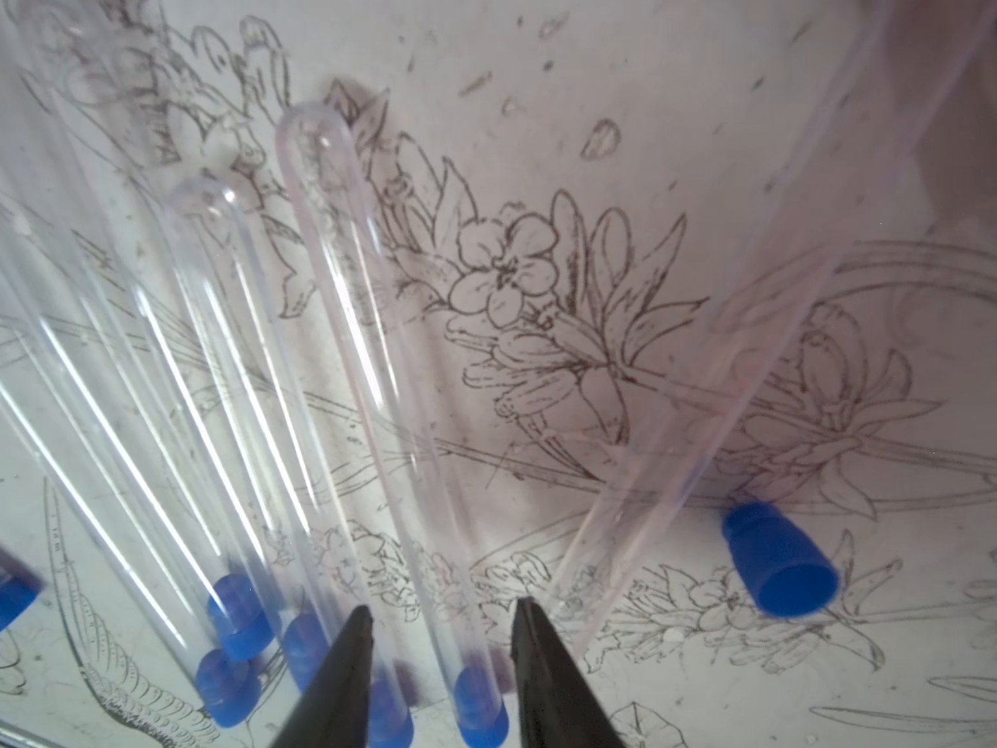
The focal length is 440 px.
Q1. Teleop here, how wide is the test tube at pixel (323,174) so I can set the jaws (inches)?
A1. about 0.7 inches

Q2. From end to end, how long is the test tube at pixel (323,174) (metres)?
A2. about 0.161 metres

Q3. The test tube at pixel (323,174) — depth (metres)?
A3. about 0.084 metres

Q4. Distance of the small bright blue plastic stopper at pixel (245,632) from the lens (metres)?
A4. about 0.126 metres

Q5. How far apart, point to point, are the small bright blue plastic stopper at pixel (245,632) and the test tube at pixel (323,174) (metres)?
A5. about 0.117 metres

